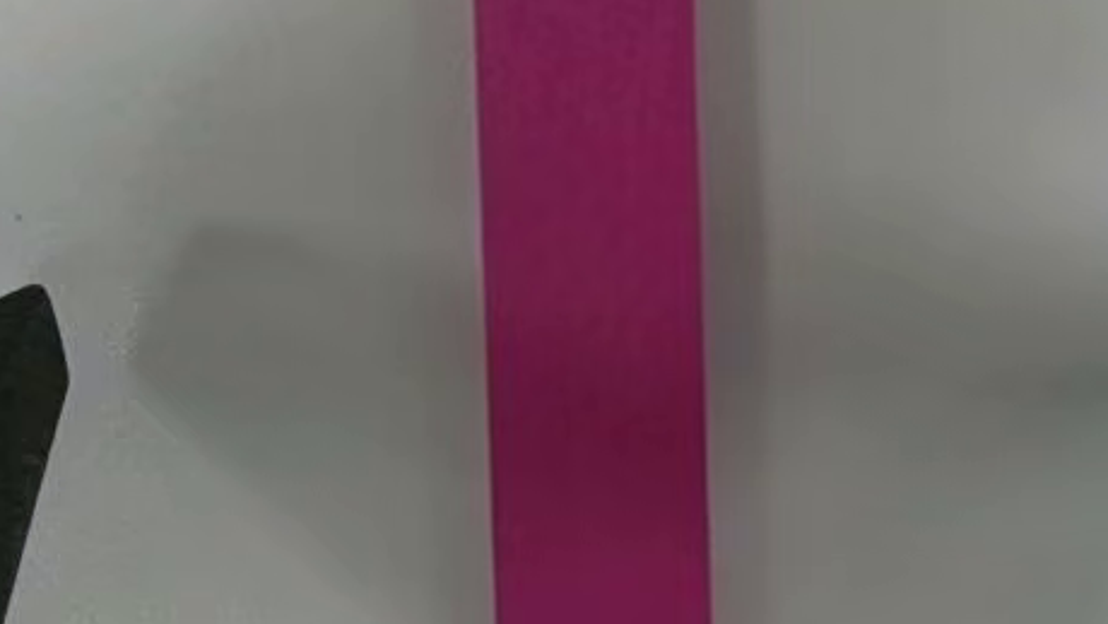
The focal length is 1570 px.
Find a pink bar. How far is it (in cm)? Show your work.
Location: (593, 478)
Opposite edges: (489, 473), (706, 467)
Span in pixels = √((706 - 489)² + (473 - 467)²) = 217 px
Physical span ≈ 1.8 cm
Depth = focal length · physical span / span in pixels = 1570 · 1.8 / 217 = 13.0 cm
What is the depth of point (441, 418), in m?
0.134
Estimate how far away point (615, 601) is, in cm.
12.8
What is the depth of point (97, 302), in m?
0.135
